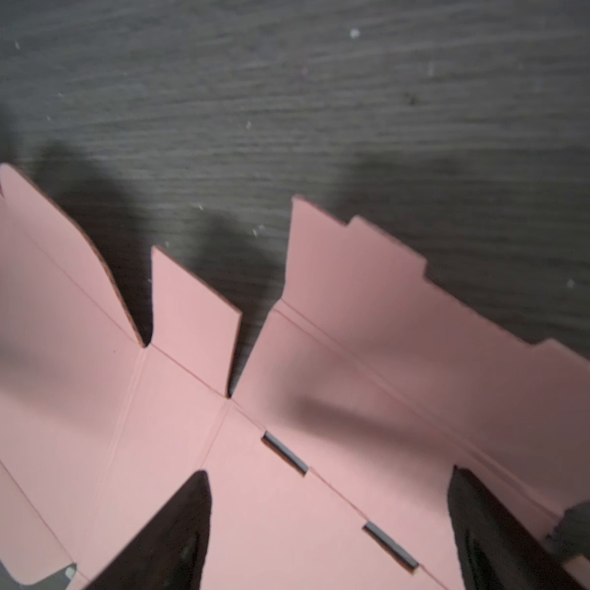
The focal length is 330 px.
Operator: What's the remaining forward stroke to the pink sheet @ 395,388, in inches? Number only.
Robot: 0.6
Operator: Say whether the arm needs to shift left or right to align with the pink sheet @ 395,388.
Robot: right
